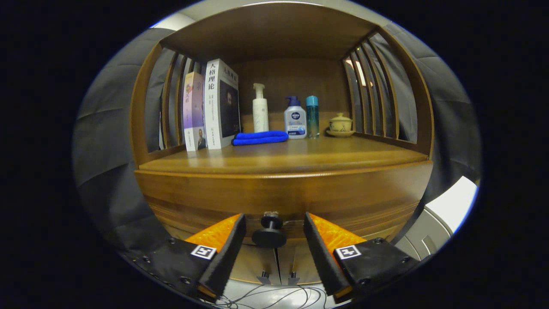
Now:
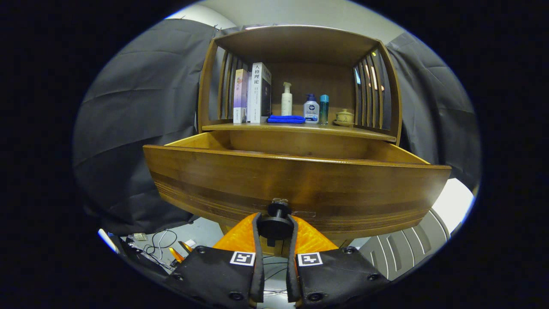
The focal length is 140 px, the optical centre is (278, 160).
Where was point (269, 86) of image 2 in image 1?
[234, 91]
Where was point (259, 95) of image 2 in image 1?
[216, 107]
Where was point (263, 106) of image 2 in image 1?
[226, 121]
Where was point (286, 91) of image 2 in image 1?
[258, 95]
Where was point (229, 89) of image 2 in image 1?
[178, 102]
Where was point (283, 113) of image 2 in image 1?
[256, 128]
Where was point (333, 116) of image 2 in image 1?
[325, 124]
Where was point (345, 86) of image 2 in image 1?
[336, 84]
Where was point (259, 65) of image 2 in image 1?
[216, 63]
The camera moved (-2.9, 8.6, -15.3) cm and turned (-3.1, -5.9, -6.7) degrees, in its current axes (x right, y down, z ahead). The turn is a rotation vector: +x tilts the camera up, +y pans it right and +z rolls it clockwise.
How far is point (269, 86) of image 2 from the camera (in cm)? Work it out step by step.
Match in image 1: (234, 91)
Lens distortion: too large to triangulate
Depth: about 51.4 cm
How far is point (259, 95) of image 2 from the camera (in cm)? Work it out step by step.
Match in image 1: (216, 107)
Lens distortion: too large to triangulate
Depth: about 42.7 cm
